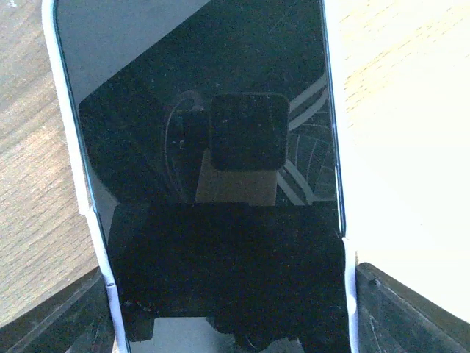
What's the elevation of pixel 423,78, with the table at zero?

0.0 inches

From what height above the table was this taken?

3.6 inches

